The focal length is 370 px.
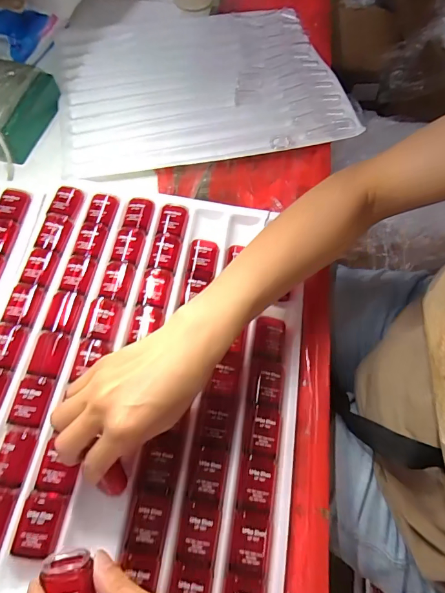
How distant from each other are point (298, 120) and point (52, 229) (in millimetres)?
335

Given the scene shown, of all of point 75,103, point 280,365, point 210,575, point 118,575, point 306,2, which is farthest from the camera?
point 306,2

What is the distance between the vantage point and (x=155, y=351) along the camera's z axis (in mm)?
271

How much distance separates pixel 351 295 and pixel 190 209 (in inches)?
9.03

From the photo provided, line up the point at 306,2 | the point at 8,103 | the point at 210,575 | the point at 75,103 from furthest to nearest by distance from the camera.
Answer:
the point at 306,2 > the point at 75,103 > the point at 8,103 > the point at 210,575

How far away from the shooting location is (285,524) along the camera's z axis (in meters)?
0.32

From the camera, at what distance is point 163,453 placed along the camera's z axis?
0.32 m

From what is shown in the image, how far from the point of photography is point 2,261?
390mm

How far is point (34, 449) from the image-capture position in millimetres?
322

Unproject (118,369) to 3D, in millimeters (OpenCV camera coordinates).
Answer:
(-74, 51, 267)

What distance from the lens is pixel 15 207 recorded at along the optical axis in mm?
407

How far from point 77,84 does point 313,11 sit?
460 mm

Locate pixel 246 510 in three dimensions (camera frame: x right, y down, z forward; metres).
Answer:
(0.018, 0.168, 0.310)

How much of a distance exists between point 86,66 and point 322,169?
0.38 metres

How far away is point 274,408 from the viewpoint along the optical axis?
344 millimetres

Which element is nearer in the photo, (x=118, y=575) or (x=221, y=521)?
(x=118, y=575)

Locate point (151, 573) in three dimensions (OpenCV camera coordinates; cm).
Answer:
(-5.4, 20.5, 29.3)

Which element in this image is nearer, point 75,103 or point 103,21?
point 75,103

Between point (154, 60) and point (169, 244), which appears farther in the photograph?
point (154, 60)

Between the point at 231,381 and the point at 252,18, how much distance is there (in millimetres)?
576

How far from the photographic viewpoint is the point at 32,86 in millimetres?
452

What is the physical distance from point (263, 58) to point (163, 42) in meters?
0.17

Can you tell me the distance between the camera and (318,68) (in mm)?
524
